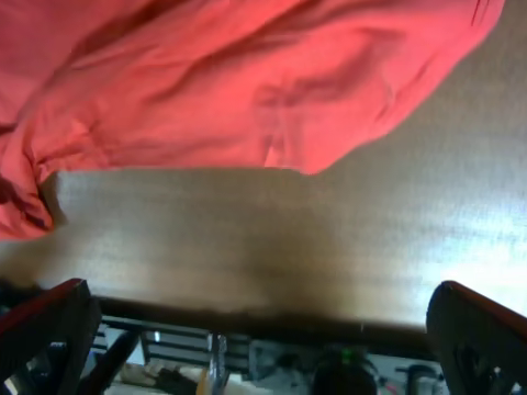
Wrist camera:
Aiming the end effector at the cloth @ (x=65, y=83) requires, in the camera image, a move up.
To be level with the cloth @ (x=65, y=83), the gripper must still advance 25.0 cm.
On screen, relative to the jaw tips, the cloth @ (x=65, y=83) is higher.
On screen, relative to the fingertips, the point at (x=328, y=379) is lower.
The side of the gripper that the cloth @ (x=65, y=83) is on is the left.
